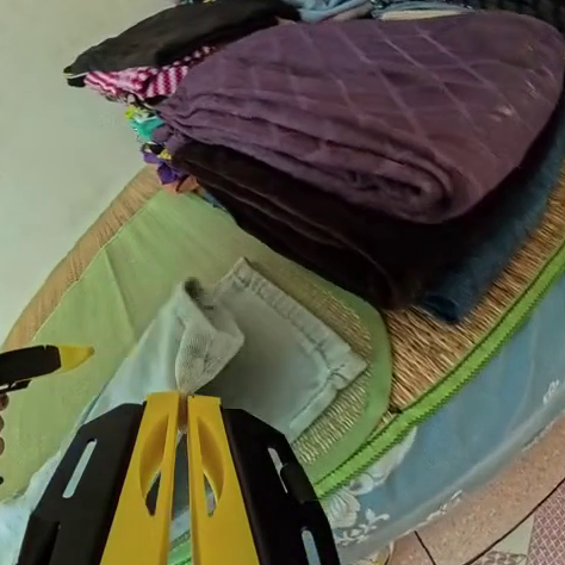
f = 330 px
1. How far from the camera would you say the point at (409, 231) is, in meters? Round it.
0.21 meters
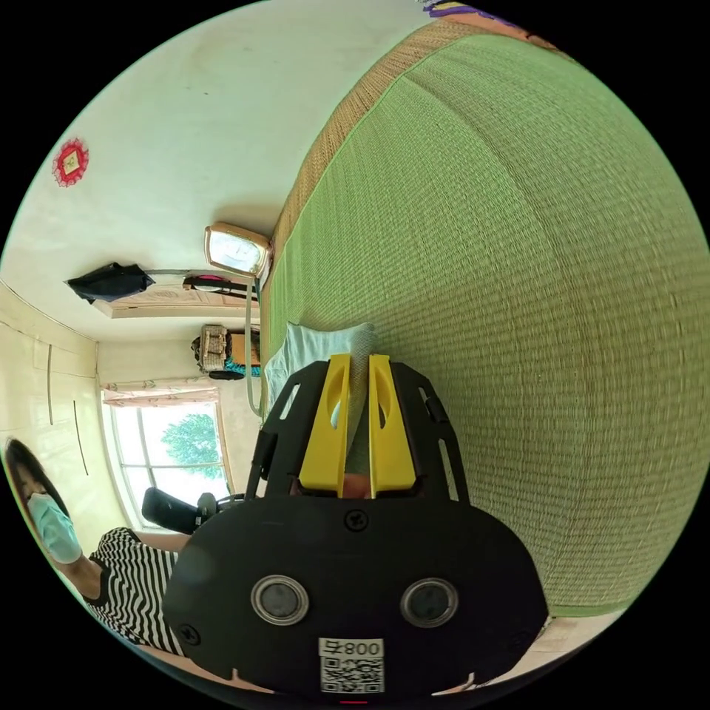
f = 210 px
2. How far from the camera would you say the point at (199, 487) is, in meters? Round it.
2.24 meters
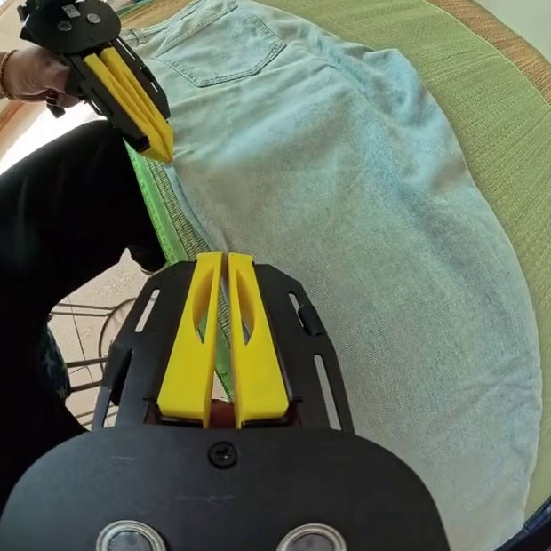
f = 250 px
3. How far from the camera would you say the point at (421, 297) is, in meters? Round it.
0.19 meters
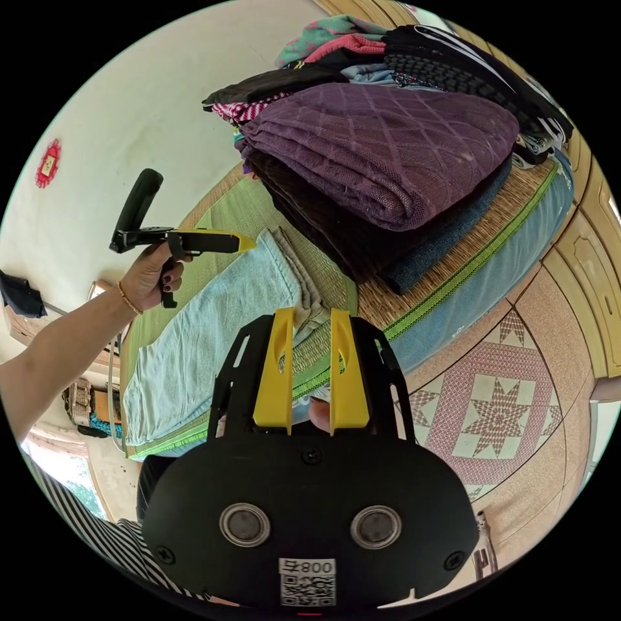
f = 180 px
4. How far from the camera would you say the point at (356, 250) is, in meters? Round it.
0.13 meters
